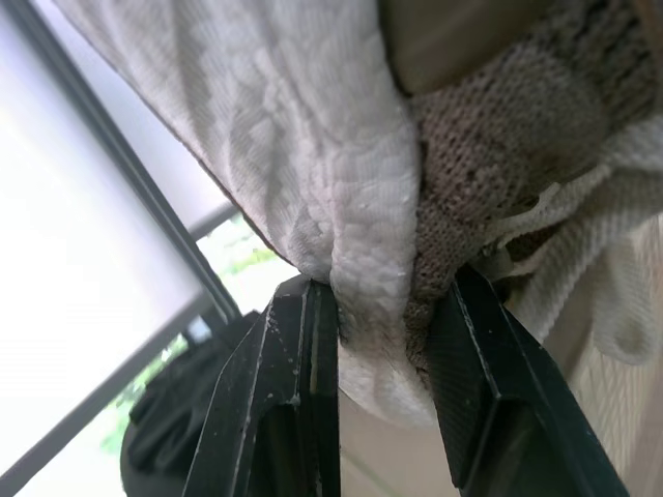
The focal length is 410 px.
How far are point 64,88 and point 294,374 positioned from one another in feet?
2.075

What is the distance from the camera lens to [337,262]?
0.250 ft

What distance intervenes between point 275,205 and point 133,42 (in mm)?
36

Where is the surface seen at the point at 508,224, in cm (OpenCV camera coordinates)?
(2.9, -0.4, 6.9)

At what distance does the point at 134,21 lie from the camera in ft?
0.213

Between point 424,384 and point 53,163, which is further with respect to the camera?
point 53,163

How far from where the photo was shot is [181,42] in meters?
0.064

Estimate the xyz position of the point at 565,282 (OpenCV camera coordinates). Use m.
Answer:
(0.047, 0.007, 0.086)

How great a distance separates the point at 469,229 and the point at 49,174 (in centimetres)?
61.4

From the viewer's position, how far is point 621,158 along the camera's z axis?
66mm

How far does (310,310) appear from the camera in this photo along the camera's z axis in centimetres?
7.5

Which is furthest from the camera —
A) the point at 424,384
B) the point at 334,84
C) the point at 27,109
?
the point at 27,109

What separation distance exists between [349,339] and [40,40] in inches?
25.02

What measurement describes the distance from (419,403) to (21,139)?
602mm

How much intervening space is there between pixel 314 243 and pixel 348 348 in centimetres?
3.0

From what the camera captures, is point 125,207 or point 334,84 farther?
point 125,207

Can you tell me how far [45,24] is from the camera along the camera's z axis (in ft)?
1.730

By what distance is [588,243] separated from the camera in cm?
8.2

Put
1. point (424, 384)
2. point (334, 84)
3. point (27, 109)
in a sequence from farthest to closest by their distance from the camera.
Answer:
point (27, 109) → point (424, 384) → point (334, 84)

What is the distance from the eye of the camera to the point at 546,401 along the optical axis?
0.060 m

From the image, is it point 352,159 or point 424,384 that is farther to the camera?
point 424,384

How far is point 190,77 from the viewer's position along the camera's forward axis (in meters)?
0.068

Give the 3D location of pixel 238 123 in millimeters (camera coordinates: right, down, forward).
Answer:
(-16, -21, 70)
